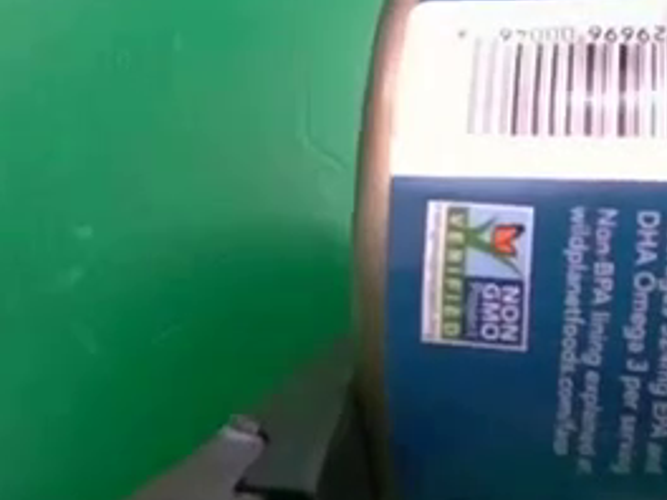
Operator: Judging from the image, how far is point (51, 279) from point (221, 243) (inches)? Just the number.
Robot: 1.0
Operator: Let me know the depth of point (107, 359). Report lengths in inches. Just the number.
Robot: 4.7
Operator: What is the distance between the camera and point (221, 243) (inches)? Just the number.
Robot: 5.4
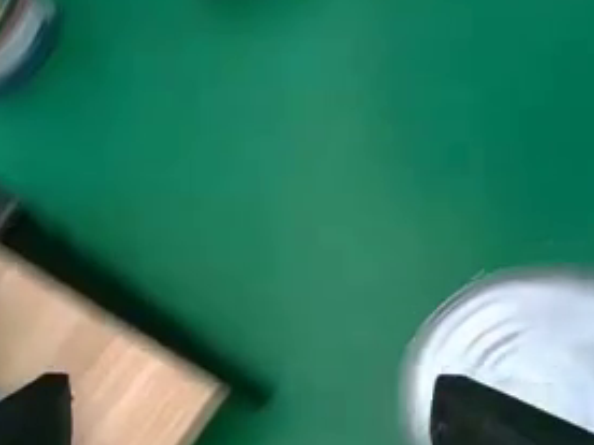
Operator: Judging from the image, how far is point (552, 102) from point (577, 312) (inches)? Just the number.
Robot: 4.1
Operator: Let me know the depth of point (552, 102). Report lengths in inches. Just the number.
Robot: 12.2
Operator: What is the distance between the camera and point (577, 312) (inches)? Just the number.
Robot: 9.5
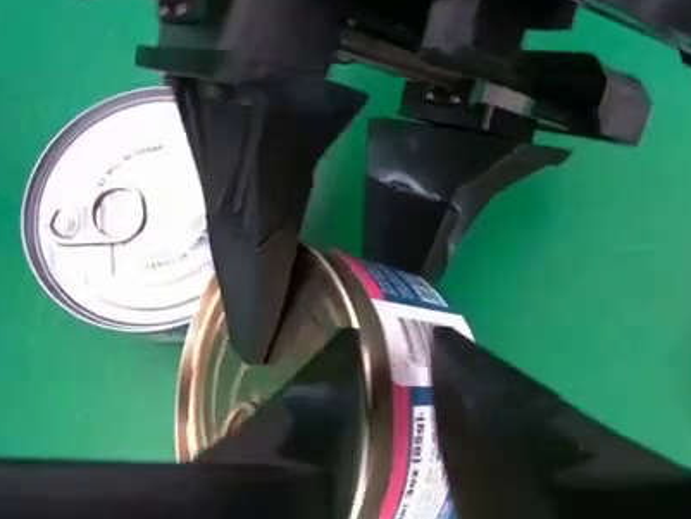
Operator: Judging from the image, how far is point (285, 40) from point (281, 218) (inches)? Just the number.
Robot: 1.5
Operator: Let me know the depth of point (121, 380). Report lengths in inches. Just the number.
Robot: 7.8
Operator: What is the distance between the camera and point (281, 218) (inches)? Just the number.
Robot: 4.9
